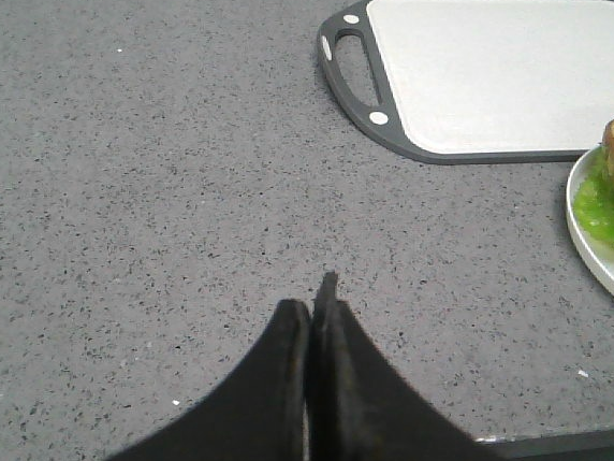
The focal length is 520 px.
(1) How far into the scene is the spot at pixel x=107, y=168, counting from the camera?
A. 0.15 m B. 0.62 m C. 0.38 m D. 0.24 m
Solution: C. 0.38 m
(2) How much is the distance from the spot at pixel x=167, y=258 to the spot at pixel x=407, y=175?
A. 0.32 m B. 0.55 m C. 0.18 m
Solution: C. 0.18 m
(3) Which of the two, the spot at pixel x=166, y=378 or the spot at pixel x=231, y=441, is further from the camera?
A. the spot at pixel x=231, y=441 B. the spot at pixel x=166, y=378
Solution: B. the spot at pixel x=166, y=378
(4) Estimate the distance between the camera and the spot at pixel x=236, y=417.
A. 0.03 m B. 0.07 m
Solution: B. 0.07 m
(5) How far does the camera sit from the spot at pixel x=167, y=258?
A. 2.29 m B. 1.21 m C. 0.64 m D. 0.34 m
Solution: D. 0.34 m
(6) depth of the spot at pixel x=278, y=190
A. 0.38 m B. 1.35 m C. 0.58 m D. 0.89 m
Solution: A. 0.38 m
(7) I want to know how far the spot at pixel x=407, y=175 is from the camera.
A. 0.76 m B. 0.11 m C. 0.40 m D. 0.21 m
Solution: C. 0.40 m
(8) Give an estimate of the distance between the spot at pixel x=166, y=378 and the spot at pixel x=278, y=190.
A. 0.15 m B. 0.04 m C. 0.29 m D. 0.08 m
Solution: A. 0.15 m
